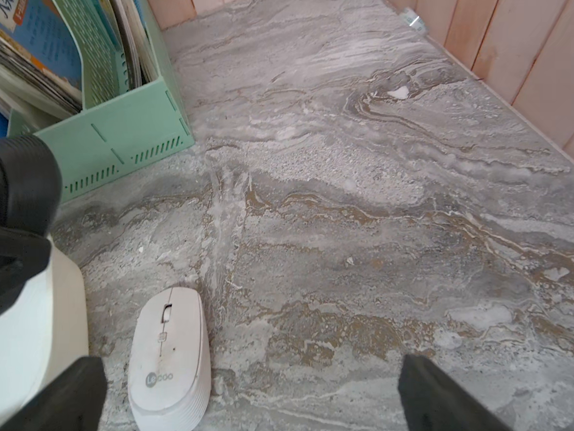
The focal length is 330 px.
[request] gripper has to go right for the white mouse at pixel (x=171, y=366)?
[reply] no
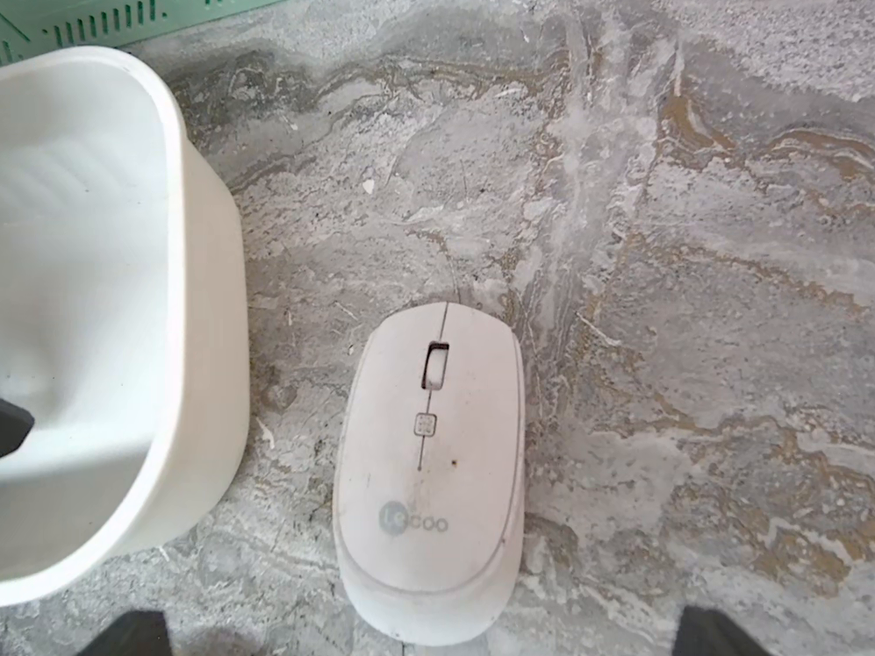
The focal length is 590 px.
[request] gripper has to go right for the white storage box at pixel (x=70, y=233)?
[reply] no
